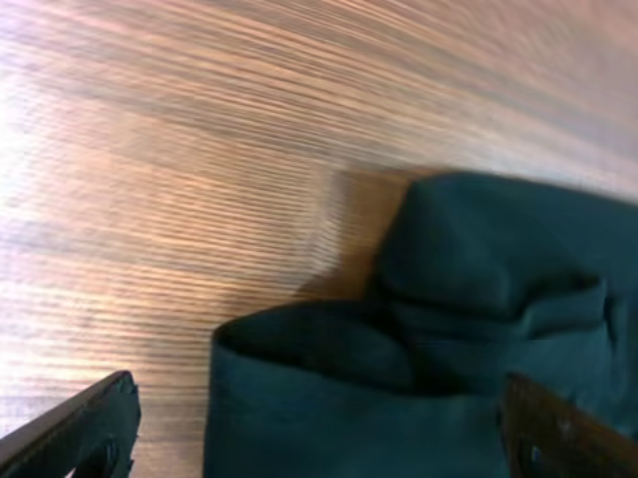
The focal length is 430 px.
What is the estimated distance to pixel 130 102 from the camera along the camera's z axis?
144 millimetres

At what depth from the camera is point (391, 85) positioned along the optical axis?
0.584 ft

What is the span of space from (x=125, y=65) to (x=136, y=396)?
105 millimetres

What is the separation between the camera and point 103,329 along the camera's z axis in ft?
0.496

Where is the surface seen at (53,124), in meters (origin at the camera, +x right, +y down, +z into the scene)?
(-0.084, -0.037, 0.137)

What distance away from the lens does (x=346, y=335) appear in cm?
16.5

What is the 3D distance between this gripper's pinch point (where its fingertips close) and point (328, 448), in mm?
70

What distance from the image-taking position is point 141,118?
0.146m

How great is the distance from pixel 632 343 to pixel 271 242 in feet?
0.691

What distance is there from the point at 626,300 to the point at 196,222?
9.22 inches

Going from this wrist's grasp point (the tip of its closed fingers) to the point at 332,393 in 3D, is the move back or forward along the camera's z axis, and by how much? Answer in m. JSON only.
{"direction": "forward", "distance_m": 0.055}

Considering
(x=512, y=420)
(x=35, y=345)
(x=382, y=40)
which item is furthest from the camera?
(x=382, y=40)

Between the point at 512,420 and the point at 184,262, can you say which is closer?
the point at 512,420

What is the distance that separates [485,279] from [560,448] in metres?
0.116

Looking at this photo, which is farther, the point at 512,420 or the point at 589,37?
the point at 589,37

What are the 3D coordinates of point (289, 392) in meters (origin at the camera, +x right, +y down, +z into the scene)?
(-0.010, 0.053, 0.150)

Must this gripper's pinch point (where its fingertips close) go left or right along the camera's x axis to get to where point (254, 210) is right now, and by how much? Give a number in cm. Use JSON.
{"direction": "left", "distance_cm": 2.4}

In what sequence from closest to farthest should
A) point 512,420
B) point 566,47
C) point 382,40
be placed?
1. point 512,420
2. point 382,40
3. point 566,47

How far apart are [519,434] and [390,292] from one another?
97 millimetres

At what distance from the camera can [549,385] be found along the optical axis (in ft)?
0.602

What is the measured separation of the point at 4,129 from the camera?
13.2 cm

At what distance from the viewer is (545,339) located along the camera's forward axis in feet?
0.578

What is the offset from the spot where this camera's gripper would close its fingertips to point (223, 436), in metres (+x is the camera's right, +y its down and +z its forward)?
(-0.034, 0.037, 0.060)

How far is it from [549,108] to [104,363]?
0.747 ft

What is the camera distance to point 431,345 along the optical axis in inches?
6.54

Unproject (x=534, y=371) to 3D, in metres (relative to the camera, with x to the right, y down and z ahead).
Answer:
(0.089, 0.055, 0.176)
